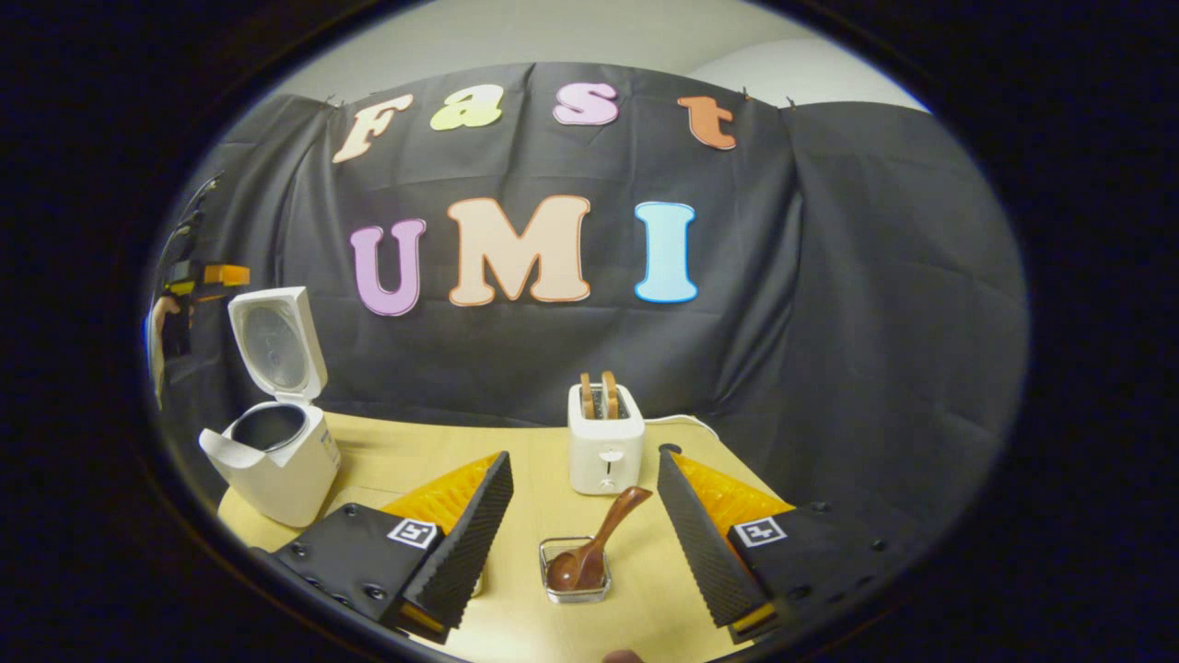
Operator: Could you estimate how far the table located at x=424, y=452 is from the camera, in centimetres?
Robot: Around 54.4 cm.
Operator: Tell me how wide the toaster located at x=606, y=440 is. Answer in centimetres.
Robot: Best guess: 11.9 cm.
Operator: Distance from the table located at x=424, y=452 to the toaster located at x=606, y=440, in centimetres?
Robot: It's about 42.8 cm.
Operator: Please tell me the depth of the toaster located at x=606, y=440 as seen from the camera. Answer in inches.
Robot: Its depth is about 17.2 in.
